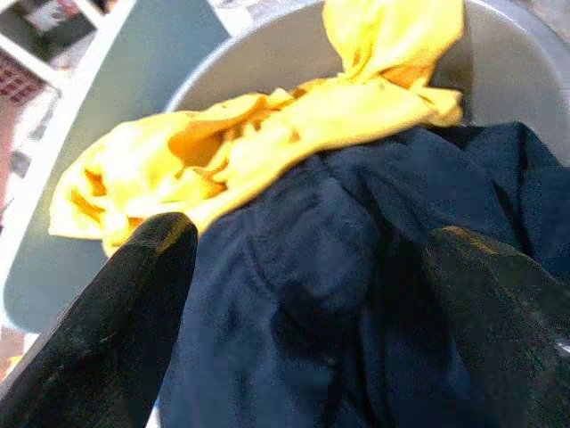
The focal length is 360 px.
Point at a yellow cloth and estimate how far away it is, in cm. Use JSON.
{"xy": [199, 164], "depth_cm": 21.3}
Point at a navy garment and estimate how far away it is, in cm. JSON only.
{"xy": [313, 325], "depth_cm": 12.0}
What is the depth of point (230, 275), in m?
0.14
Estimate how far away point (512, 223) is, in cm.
14.7
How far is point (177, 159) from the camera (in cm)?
20.7
